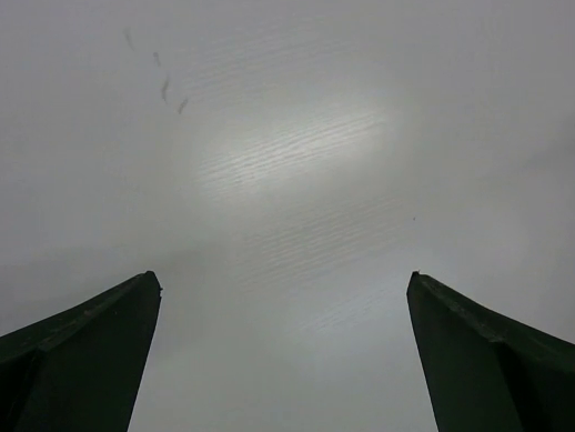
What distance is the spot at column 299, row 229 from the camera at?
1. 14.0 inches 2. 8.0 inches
1.
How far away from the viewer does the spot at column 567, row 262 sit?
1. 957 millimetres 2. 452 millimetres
2.
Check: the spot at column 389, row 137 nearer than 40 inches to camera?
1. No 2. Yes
2.
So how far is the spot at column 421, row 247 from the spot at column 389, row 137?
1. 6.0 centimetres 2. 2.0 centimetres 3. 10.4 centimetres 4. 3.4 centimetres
3.
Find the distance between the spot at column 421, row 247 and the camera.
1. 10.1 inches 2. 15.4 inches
2.
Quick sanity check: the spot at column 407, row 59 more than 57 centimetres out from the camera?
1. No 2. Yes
1.
